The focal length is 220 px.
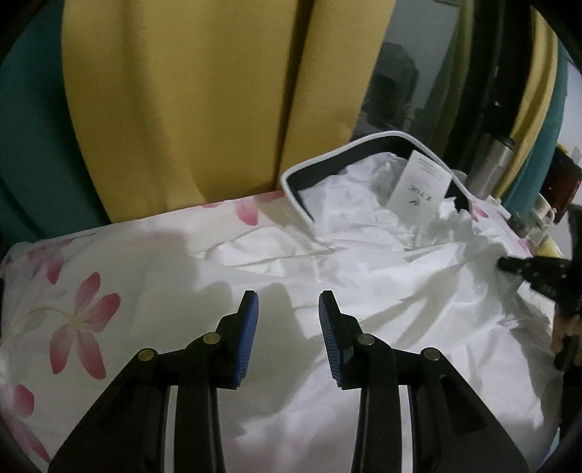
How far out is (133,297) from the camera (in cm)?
16.9

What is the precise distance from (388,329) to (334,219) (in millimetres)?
142

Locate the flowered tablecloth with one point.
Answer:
(72, 309)

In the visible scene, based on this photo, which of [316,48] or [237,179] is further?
[237,179]

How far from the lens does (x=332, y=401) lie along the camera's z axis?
13.0 centimetres

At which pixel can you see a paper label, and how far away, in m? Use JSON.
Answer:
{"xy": [418, 189], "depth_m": 0.245}

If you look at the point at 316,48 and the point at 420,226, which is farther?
the point at 420,226

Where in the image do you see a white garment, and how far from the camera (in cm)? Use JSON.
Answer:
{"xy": [382, 291], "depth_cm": 19.0}

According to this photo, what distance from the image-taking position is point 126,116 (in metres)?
0.141

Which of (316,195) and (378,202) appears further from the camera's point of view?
(378,202)

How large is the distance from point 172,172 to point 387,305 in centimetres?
25.5

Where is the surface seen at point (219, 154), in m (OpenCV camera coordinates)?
(-0.076, -0.096, 0.228)

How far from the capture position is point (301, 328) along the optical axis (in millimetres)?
168

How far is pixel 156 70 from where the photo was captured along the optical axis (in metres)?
0.116

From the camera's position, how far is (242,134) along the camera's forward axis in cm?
21.9

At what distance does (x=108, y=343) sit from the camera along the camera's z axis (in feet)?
0.431

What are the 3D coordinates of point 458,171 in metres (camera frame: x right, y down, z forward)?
(0.451, -0.185, 0.452)

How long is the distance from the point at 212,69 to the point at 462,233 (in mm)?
328

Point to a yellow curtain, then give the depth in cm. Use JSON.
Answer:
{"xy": [182, 91], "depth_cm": 15.0}

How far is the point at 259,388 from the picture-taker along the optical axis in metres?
0.134

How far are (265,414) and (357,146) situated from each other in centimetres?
27.0
